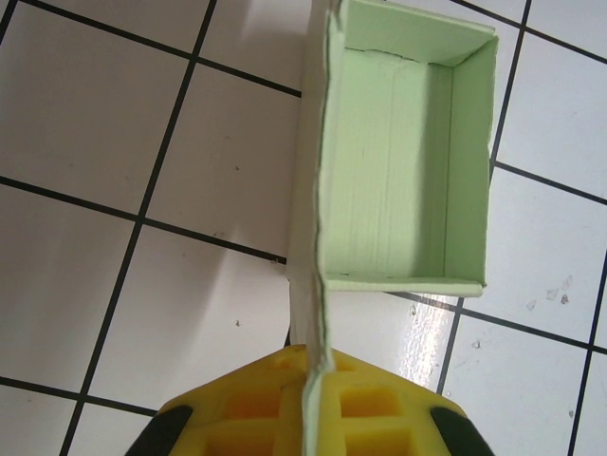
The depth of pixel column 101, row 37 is 212 millimetres.
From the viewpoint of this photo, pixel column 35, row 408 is 195 millimetres away.
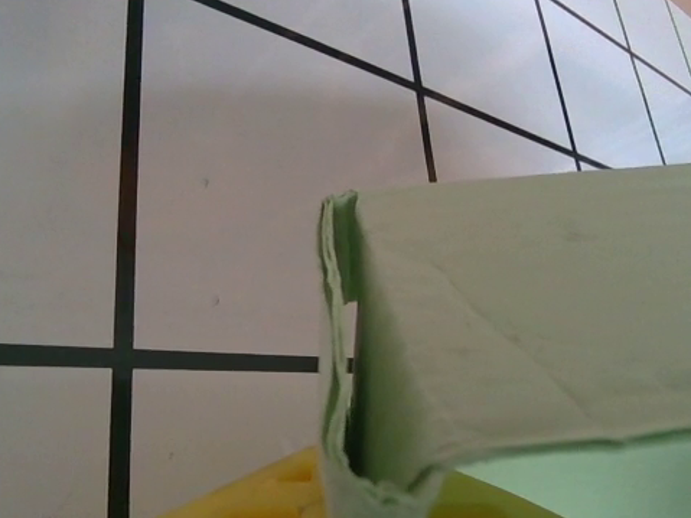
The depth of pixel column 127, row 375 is 113 millimetres.
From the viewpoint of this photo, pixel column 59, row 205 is 116 millimetres away.
